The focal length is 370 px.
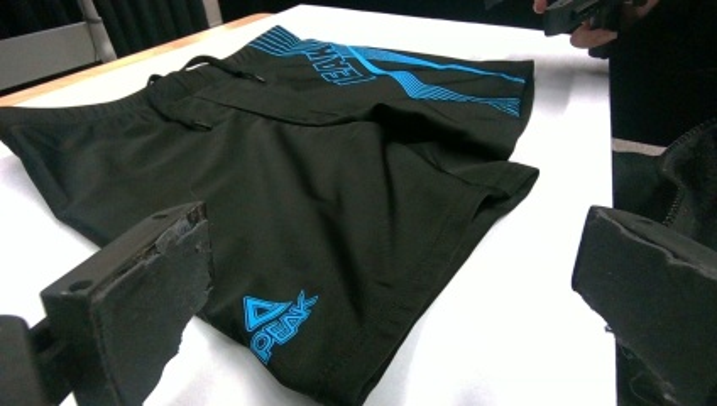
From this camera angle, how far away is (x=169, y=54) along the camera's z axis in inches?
18.36

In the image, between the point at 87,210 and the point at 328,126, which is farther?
the point at 328,126

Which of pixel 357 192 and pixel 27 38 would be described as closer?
pixel 357 192

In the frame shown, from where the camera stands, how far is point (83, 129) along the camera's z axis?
27.6 centimetres

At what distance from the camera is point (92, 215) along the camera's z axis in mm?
211

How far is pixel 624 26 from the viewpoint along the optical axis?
13.06 inches

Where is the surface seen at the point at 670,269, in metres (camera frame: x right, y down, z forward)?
(0.056, 0.012, 0.065)

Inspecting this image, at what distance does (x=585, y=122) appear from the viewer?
31.5 centimetres

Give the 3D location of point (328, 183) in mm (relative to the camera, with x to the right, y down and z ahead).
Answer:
(-18, -12, 224)

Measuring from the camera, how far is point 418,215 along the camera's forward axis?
203 millimetres

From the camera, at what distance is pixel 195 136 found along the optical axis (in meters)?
0.291

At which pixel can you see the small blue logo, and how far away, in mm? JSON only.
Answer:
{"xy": [276, 322], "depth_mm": 147}

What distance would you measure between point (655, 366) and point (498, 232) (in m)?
0.144

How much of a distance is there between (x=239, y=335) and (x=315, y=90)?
24.9cm

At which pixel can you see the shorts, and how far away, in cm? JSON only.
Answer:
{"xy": [322, 170], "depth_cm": 23.6}

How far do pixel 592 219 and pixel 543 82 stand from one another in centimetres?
35.6

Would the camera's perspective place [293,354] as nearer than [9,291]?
Yes

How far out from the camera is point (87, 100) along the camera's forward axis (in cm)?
35.7

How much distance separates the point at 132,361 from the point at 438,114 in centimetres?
23.8
